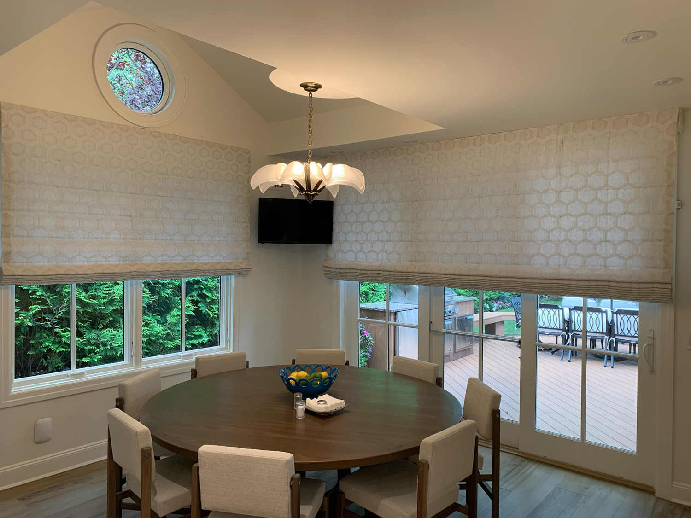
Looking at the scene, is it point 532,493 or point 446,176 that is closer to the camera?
point 532,493

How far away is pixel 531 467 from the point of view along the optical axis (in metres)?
3.82

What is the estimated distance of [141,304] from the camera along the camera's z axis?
4188 millimetres

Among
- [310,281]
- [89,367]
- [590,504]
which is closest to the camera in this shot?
[590,504]

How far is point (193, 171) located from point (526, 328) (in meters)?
3.16

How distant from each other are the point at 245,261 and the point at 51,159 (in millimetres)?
1883

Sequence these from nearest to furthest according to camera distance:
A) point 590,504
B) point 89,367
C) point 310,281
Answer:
point 590,504, point 89,367, point 310,281

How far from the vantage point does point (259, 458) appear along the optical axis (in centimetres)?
203

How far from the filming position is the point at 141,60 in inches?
160

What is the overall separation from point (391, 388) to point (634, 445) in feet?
6.16

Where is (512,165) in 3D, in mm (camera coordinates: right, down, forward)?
(1321, -736, 3926)

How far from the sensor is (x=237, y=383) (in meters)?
3.31

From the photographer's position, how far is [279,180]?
3092mm

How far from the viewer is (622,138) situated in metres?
3.43

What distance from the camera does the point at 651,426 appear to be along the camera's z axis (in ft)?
11.4

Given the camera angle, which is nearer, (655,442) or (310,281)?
(655,442)

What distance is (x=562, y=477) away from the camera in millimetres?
3656

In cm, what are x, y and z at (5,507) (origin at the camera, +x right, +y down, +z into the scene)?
(-218, 159, 318)

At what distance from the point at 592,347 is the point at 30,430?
4182 millimetres

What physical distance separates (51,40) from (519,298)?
4017 mm

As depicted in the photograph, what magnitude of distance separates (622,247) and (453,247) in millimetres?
1281

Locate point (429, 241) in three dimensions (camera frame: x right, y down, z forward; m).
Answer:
(0.74, -0.16, 4.40)

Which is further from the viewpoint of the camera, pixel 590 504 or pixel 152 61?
pixel 152 61
